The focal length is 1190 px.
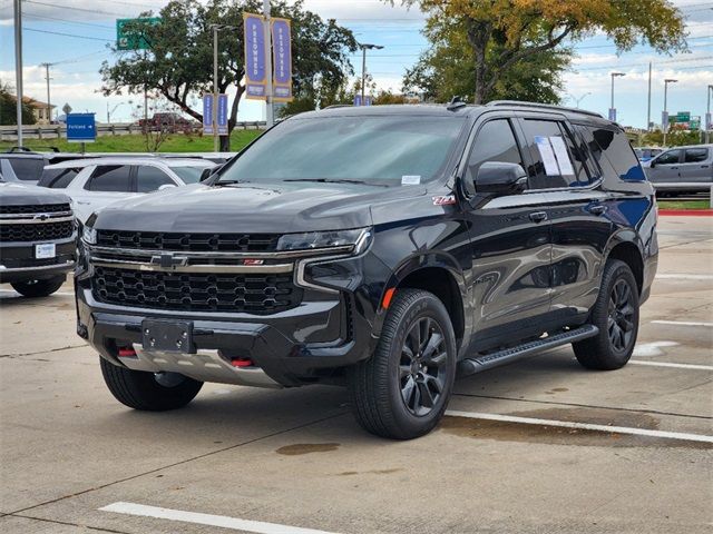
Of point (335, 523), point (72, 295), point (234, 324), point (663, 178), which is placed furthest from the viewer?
point (663, 178)

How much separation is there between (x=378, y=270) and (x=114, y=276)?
155 centimetres

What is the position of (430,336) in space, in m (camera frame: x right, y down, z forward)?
(0.42, 0.39, 6.72)

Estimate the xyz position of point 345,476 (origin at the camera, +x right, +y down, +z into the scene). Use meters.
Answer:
(-0.05, 1.03, 5.86)

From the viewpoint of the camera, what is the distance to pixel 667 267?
55.5ft

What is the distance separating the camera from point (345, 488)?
5629 millimetres

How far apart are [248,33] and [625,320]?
19856 millimetres

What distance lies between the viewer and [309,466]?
19.9 ft

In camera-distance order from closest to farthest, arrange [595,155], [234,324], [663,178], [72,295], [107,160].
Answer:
[234,324] < [595,155] < [72,295] < [107,160] < [663,178]

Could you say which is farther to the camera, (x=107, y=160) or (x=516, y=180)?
(x=107, y=160)

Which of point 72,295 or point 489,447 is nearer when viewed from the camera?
point 489,447

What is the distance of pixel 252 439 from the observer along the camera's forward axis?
6727mm

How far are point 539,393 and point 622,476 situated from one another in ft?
7.39

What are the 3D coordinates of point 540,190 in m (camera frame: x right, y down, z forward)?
(1.24, -0.51, 8.01)

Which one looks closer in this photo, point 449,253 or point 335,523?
point 335,523

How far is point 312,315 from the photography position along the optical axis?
6.09 metres

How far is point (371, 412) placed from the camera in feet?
20.9

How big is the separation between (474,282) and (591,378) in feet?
6.43

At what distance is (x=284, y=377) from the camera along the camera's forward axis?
6.24m

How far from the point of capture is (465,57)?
64500 mm

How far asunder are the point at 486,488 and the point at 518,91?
5894 cm

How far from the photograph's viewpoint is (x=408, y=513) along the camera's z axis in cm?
520

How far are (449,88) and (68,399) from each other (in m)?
58.4
